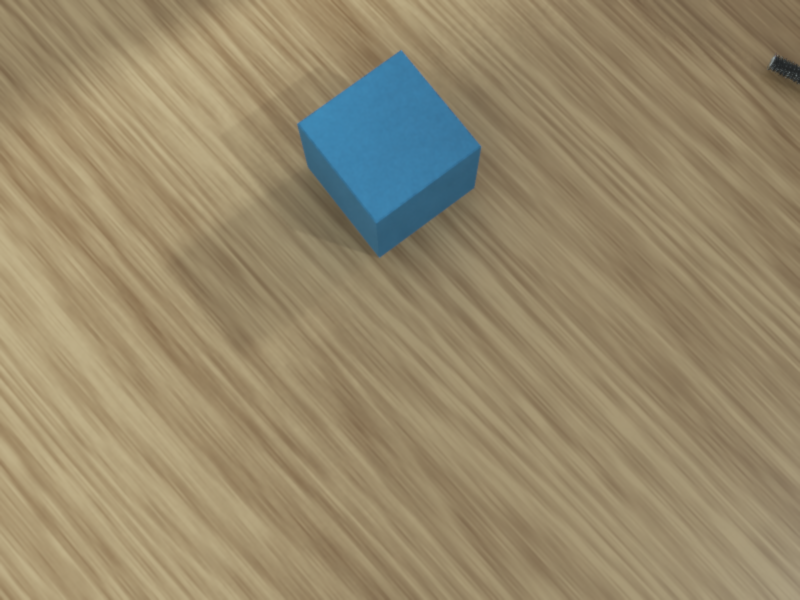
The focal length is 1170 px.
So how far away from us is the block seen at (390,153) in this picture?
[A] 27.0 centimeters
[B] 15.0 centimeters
A
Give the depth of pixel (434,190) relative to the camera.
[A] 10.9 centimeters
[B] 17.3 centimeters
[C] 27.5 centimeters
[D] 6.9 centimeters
C
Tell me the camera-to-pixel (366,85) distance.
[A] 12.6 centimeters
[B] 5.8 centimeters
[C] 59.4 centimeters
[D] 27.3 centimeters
D
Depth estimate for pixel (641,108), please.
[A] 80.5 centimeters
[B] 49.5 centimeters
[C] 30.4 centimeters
C
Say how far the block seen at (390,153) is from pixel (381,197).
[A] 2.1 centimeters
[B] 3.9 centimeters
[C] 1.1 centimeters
C
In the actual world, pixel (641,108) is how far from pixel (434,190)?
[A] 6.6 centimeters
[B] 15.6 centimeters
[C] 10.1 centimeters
A
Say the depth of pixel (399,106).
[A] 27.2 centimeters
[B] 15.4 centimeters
A
